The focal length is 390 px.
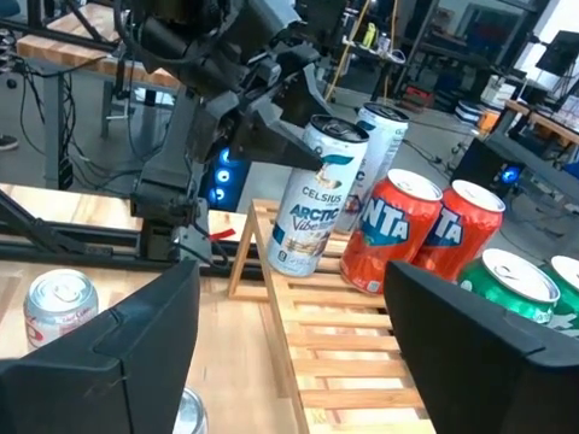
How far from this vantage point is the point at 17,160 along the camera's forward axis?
205.3cm

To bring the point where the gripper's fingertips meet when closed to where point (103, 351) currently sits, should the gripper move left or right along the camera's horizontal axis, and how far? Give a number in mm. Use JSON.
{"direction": "left", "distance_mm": 32}

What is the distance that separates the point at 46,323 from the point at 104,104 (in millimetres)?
2496

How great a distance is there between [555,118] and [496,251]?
3.44 m

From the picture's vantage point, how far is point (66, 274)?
1.231 ft

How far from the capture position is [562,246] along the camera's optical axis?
2983 mm

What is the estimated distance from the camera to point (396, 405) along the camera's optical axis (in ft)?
1.03

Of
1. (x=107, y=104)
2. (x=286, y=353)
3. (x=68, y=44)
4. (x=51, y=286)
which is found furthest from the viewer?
(x=107, y=104)

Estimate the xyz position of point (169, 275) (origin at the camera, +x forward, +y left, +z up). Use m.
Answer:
(0.092, 0.029, -0.014)

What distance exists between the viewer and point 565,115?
316.6 centimetres

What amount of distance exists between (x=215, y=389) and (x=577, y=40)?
420.0cm

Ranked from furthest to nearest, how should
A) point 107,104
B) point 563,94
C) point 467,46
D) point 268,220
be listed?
point 467,46 → point 563,94 → point 107,104 → point 268,220

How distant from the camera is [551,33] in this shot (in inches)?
154.59

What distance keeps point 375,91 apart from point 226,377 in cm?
465.7

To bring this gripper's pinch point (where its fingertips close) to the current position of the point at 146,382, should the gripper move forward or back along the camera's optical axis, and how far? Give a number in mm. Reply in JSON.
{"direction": "back", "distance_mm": 42}

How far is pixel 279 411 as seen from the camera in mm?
460

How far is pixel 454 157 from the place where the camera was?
4.05 m

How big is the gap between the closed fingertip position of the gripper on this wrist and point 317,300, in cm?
28.4

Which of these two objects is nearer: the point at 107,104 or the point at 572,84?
the point at 107,104

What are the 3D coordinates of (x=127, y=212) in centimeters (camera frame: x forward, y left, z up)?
(67.5, 28.6, 0.8)

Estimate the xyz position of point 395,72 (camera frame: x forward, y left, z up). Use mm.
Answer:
(5113, -1350, 1856)

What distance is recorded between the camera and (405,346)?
97 millimetres

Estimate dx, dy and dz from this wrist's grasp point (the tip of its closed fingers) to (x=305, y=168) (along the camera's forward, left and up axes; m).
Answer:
(0.218, -0.009, 0.058)

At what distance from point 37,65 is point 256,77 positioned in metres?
1.35

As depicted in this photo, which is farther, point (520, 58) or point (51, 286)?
point (520, 58)

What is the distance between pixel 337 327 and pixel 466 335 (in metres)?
0.31

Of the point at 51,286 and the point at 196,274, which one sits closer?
the point at 196,274
